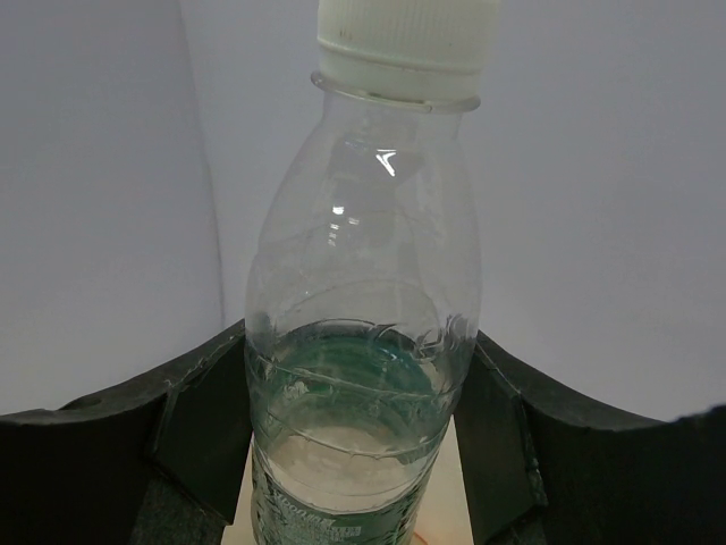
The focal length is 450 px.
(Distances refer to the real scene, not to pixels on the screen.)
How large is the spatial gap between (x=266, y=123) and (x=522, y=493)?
17.19 inches

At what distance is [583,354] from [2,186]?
0.512 metres

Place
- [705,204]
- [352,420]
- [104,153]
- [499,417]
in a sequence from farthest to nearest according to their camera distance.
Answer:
1. [104,153]
2. [705,204]
3. [352,420]
4. [499,417]

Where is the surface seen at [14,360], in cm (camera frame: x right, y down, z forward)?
(-36.6, 9.3, 44.9)

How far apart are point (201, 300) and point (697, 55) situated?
569 mm

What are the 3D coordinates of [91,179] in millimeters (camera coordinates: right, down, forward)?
(-292, -92, 456)

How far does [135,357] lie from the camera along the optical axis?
550mm

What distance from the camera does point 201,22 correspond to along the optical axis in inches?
18.06

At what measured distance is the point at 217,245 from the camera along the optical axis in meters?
0.590

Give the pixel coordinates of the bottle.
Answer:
(361, 273)

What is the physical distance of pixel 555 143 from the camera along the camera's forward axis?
0.906ft

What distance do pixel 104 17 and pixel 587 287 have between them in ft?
1.616

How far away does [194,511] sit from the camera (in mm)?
90

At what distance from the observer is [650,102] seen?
9.35 inches

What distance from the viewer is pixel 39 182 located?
42.2cm

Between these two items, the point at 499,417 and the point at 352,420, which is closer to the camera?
the point at 499,417

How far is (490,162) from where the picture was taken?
30.8 centimetres
